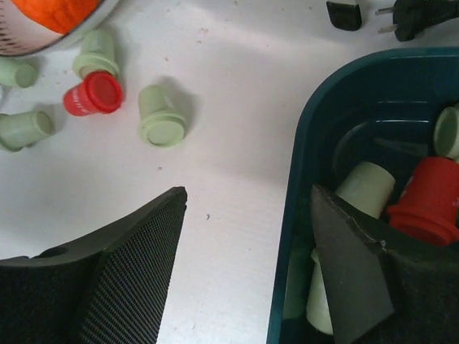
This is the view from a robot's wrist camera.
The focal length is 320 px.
How long is the red pod at (98,94), in m? Just the number.
Answer:
0.047
Hey, which is nearer the camera, the dark teal plastic storage basket at (384,100) or the red pod at (98,94)?
Answer:
dark teal plastic storage basket
check: width of the red pod at (98,94) < 0.08 m?
Answer:
yes
